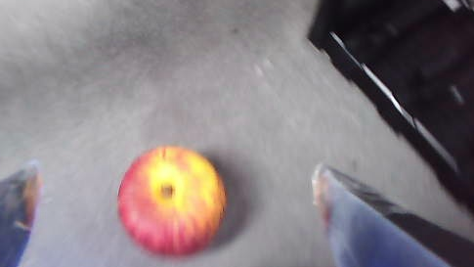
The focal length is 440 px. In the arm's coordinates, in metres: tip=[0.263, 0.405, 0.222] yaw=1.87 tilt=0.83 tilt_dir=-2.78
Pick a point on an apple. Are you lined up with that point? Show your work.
Apple: pixel (172, 200)
Spot straight below the gripper: (192, 243)
Offset right in the image ≈ -0.012 m
Offset up in the image ≈ 0.025 m
Image right, in the arm's axes = (cos(yaw), sin(yaw)) = (cos(1.87), sin(1.87)) = (-0.295, 0.956)
Image up, in the arm's axes = (-sin(yaw), cos(yaw)) = (-0.956, -0.295)
Move = offset right × image right + offset up × image up = -0.012 × (-0.295, 0.956) + 0.025 × (-0.956, -0.295) = (-0.020, -0.019) m
New position = tip + move = (0.263, 0.405) + (-0.020, -0.019) = (0.243, 0.386) m
Distance to move = √((-0.020)² + (-0.019)²) = 0.028 m
Lined up (within 0.02 m)? 0.028 ≥ 0.02, so no
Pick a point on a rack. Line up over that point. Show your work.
Rack: pixel (408, 45)
Spot straight below the gripper: (192, 243)
Offset right in the image ≈ 0.166 m
Offset up in the image ≈ 0.150 m
Image right, in the arm's axes = (cos(yaw), sin(yaw)) = (cos(1.87), sin(1.87)) = (-0.295, 0.956)
Image up, in the arm's axes = (-sin(yaw), cos(yaw)) = (-0.956, -0.295)
Move = offset right × image right + offset up × image up = 0.166 × (-0.295, 0.956) + 0.150 × (-0.956, -0.295) = (-0.192, 0.114) m
New position = tip + move = (0.263, 0.405) + (-0.192, 0.114) = (0.071, 0.519) m
Distance to move = √((-0.192)² + 0.114²) = 0.223 m
Lined up already (within 0.02 m)? 0.223 ≥ 0.02, so no
